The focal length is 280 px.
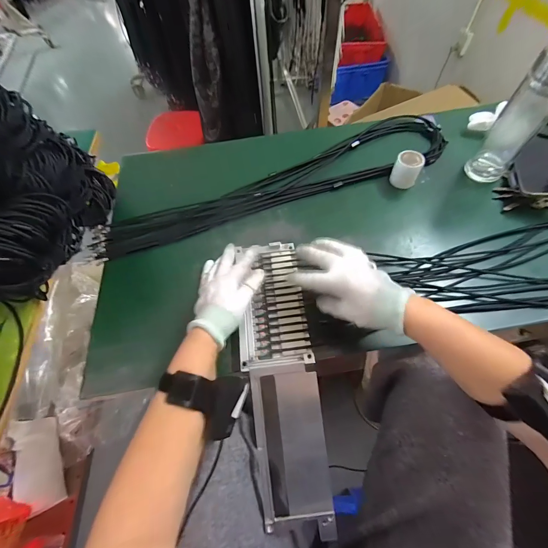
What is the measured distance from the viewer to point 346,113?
1.589 meters

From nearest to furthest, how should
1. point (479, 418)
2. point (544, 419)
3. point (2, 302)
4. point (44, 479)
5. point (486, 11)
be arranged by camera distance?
point (544, 419) → point (479, 418) → point (2, 302) → point (44, 479) → point (486, 11)

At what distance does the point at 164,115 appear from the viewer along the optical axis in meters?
1.280

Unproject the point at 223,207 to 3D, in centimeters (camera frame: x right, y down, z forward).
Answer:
(-9.7, -12.7, 53.4)

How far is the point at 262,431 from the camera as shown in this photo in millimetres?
363

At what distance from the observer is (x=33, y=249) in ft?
1.206

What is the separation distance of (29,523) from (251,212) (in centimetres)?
78.6

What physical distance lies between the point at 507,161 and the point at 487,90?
40.22 inches

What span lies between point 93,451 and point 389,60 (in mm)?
2441

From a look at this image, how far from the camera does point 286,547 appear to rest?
364mm

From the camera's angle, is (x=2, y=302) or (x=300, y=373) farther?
(x=2, y=302)

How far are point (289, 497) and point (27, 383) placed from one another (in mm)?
442

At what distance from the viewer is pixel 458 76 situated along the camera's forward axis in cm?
132.4

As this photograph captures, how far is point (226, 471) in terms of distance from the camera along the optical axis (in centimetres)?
34.6

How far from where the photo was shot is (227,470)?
13.65 inches

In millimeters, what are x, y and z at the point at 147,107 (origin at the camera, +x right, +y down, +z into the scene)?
(-1004, -1322, 2206)

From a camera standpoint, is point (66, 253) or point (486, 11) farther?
point (486, 11)

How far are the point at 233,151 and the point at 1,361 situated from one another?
59.5cm

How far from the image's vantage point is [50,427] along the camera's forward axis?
643mm

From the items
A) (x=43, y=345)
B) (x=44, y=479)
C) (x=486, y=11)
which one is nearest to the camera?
(x=43, y=345)

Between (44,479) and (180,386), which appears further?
(44,479)

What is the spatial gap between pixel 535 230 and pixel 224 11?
0.892 m

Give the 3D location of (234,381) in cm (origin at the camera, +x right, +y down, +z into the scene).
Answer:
(-4.7, 12.7, 32.8)
